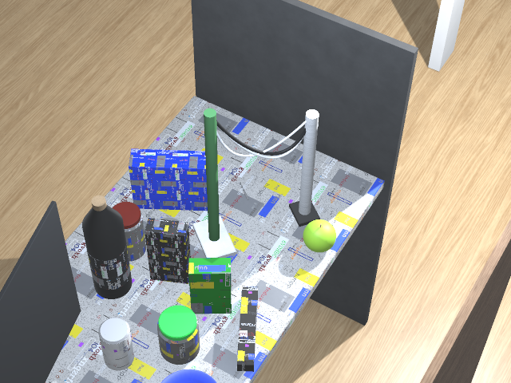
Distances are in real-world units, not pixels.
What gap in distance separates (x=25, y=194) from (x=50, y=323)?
1.542 meters

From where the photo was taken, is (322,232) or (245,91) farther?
(245,91)

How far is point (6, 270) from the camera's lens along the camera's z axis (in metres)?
3.261

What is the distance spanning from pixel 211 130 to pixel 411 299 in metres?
1.323

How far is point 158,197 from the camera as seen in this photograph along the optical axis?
2465 millimetres

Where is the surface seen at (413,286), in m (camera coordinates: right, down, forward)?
(0.506, 0.304, 3.238)

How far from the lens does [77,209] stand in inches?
134.57

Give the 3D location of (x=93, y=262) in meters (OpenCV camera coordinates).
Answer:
(-0.356, 0.158, 2.238)

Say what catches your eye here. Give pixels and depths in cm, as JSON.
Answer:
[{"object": "jar", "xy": [178, 334], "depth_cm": 214.7}]

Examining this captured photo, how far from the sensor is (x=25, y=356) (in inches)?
74.74

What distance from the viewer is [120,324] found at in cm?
215.4

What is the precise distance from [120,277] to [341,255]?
866 mm

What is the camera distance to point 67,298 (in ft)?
6.698

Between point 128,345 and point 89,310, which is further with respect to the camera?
point 89,310

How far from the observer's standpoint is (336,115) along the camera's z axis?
8.298 feet

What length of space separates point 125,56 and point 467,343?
2.089 m

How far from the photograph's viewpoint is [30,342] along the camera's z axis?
75.00 inches

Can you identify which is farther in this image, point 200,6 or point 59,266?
point 200,6
